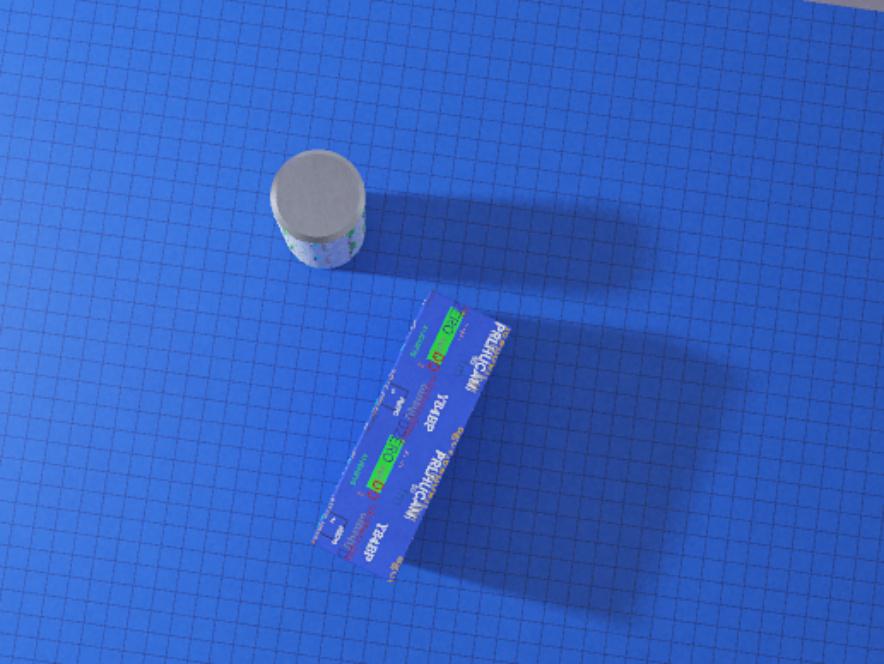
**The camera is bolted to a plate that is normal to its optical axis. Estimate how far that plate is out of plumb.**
Approximately 83°

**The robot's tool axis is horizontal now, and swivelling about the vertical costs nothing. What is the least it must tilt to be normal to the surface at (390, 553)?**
Approximately 90°

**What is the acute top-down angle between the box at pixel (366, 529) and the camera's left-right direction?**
Approximately 65°

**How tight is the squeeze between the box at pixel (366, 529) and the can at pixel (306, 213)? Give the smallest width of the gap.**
Approximately 2.7 inches

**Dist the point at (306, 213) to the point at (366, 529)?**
Approximately 8.8 inches

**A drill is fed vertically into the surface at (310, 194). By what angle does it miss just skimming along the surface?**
Approximately 90°

